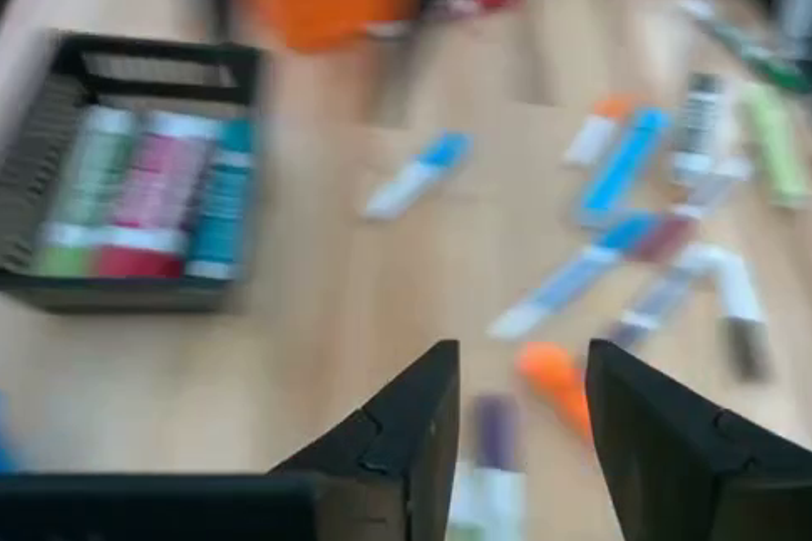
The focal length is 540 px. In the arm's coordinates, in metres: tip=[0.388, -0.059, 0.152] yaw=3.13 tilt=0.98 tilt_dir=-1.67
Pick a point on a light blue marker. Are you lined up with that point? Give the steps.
Light blue marker: pixel (437, 159)
Where the gripper would land if lowered vertically: (454, 527)
Gap right in the image: about -0.017 m
Gap up in the image: about 0.208 m
Image right, in the arm's axes = (cos(yaw), sin(yaw)) = (cos(3.13), sin(3.13)) = (-1.000, 0.012)
Image up, in the arm's axes = (-sin(yaw), cos(yaw)) = (-0.012, -1.000)
Move = gap right * image right + gap up * image up = -0.017 * (-1.000, 0.012) + 0.208 * (-0.012, -1.000) = (0.015, -0.208) m
Goal = tip + move = (0.388, -0.059) + (0.015, -0.208) = (0.403, -0.267) m
Length of the move = sqrt(0.015^2 + (-0.208)^2) = 0.209 m
Lined up (within 0.02 m)? 0.209 >= 0.02, so no
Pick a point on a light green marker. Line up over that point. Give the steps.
Light green marker: pixel (772, 133)
Where the gripper would land if lowered vertically: (454, 527)
Gap right in the image: about 0.241 m
Gap up in the image: about 0.287 m
Image right, in the arm's axes = (cos(yaw), sin(yaw)) = (cos(3.13), sin(3.13)) = (-1.000, 0.012)
Image up, in the arm's axes = (-sin(yaw), cos(yaw)) = (-0.012, -1.000)
Move = gap right * image right + gap up * image up = 0.241 * (-1.000, 0.012) + 0.287 * (-0.012, -1.000) = (-0.244, -0.284) m
Goal = tip + move = (0.388, -0.059) + (-0.244, -0.284) = (0.144, -0.343) m
Length of the move = sqrt((-0.244)^2 + (-0.284)^2) = 0.374 m
Already lined up (within 0.02 m)? 0.374 >= 0.02, so no
